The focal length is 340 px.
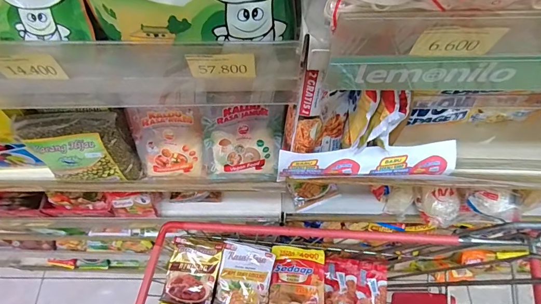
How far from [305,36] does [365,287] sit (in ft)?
2.22

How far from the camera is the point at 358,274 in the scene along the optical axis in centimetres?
76.9

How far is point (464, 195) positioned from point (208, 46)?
23.01 inches

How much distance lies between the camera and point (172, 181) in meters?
0.50

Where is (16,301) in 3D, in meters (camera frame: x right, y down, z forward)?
(-1.019, 0.598, 1.352)

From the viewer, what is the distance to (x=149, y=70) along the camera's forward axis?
0.901 feet

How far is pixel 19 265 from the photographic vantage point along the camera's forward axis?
120.5cm

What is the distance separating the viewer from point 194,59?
25.4cm

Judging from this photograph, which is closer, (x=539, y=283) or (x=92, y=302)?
(x=539, y=283)

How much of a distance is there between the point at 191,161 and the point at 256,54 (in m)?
0.26

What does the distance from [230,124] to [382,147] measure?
0.19m

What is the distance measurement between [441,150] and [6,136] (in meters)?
0.56

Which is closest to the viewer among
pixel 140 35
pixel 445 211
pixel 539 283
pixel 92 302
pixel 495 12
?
pixel 495 12

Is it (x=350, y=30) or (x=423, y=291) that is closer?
(x=350, y=30)

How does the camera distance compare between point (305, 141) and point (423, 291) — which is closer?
point (305, 141)

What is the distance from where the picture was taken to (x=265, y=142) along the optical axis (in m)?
0.46

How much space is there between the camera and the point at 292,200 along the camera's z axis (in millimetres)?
707

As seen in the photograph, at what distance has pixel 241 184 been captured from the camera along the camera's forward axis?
501 mm

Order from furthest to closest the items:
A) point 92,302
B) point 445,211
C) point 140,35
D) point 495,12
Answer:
point 92,302
point 445,211
point 140,35
point 495,12

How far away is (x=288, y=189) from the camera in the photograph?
70.8 cm

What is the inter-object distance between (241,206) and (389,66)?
1.772ft

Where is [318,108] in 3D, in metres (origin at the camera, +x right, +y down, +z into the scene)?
(0.050, -0.046, 0.356)

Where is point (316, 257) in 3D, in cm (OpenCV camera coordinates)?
(9.6, 21.8, 69.4)
